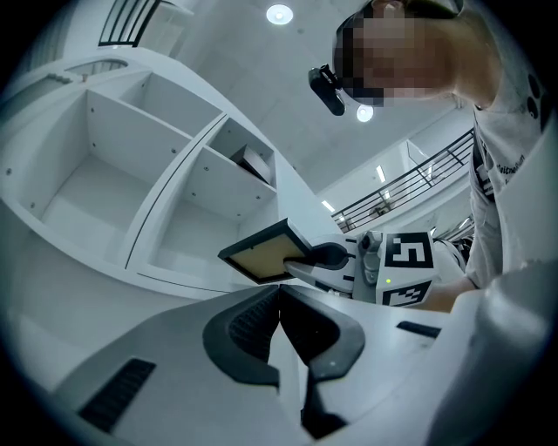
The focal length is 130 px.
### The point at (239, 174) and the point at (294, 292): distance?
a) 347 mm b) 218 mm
a

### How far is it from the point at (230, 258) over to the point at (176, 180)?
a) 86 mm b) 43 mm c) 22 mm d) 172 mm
d

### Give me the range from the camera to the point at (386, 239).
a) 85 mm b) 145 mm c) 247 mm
b

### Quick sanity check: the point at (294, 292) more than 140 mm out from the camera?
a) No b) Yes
a

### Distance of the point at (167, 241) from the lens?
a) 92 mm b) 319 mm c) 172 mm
b

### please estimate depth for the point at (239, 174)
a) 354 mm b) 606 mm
a

